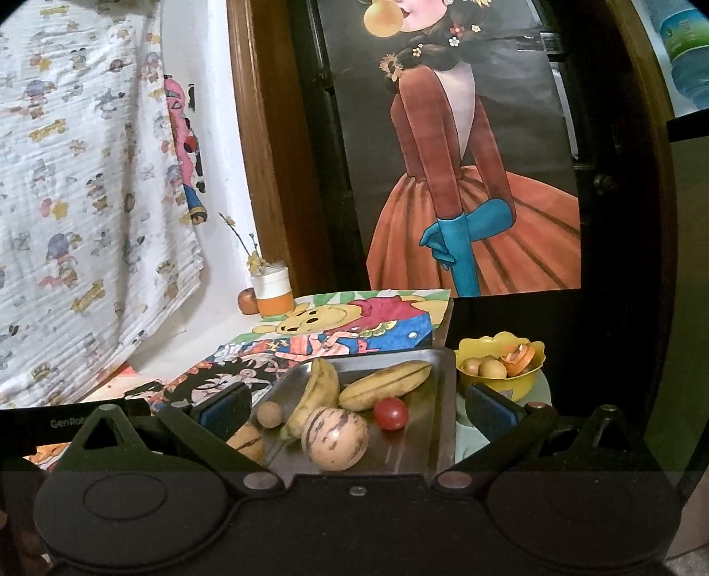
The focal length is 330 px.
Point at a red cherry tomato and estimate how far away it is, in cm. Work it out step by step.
Position in the image: (390, 410)
Edges: (373, 413), (408, 413)
Size in pixels = 408 - 373 = 35 px
Actual size ≈ 2.9 cm
Depth = focal length · actual size / size in pixels = 330 · 2.9 / 35 = 27.3 cm
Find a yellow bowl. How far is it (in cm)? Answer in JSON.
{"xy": [503, 343], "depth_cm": 73.9}
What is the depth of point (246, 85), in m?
0.627
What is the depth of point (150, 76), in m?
0.462
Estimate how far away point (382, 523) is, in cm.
4.5
